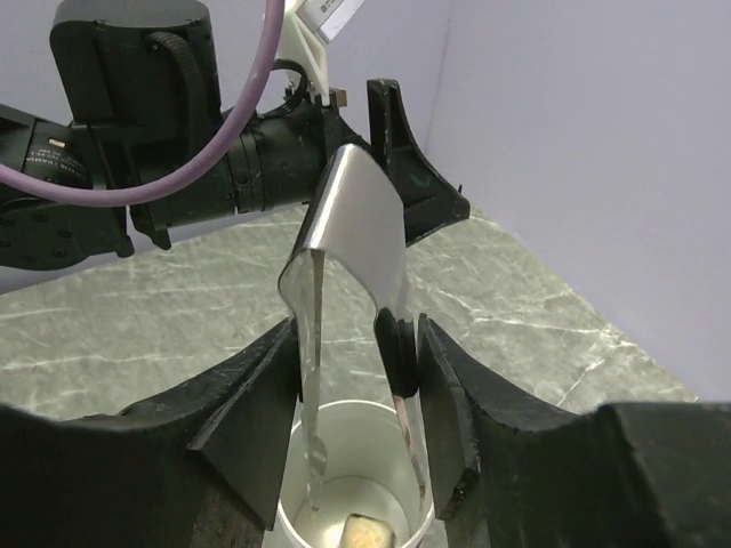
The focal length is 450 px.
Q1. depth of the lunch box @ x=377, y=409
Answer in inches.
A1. 12.8 inches

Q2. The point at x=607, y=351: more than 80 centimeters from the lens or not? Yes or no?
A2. No

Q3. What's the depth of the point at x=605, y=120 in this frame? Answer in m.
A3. 0.523 meters

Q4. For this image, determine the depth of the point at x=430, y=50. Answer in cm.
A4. 71.0 centimeters

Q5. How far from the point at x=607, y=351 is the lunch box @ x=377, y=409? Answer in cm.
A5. 36.9 centimeters

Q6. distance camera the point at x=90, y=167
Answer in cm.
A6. 22.6 centimeters

